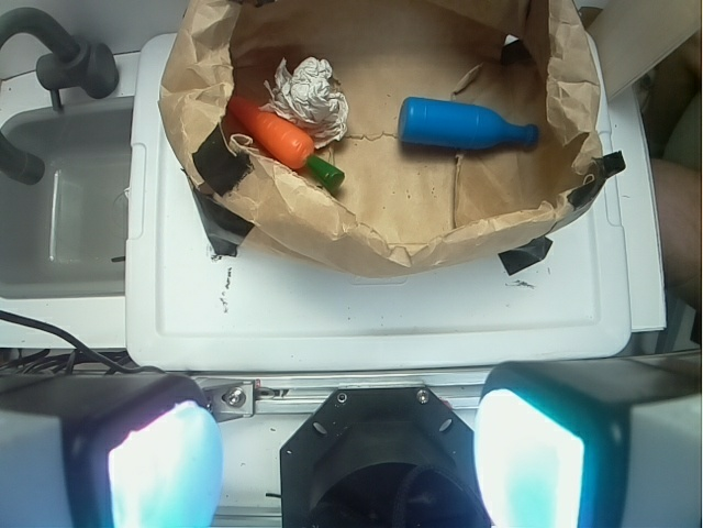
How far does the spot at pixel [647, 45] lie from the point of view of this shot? 22.9 centimeters.
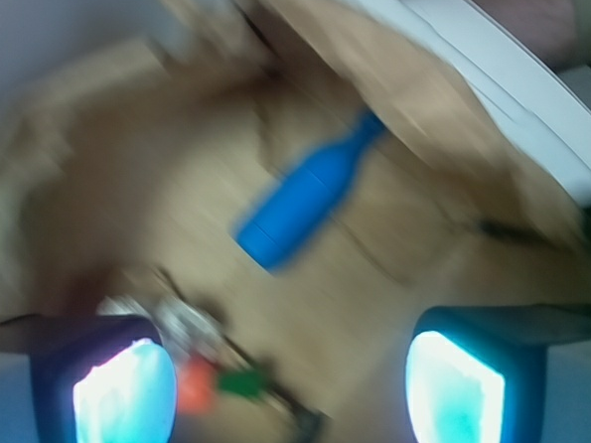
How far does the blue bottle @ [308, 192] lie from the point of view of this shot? 17.7 centimeters.
